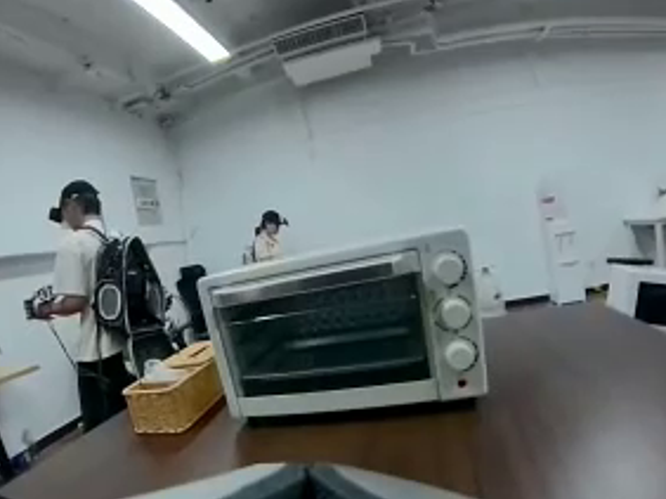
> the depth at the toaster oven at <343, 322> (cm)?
Roughly 53.7 cm.
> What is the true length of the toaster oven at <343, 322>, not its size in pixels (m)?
I make the toaster oven at <343, 322> about 0.414 m.
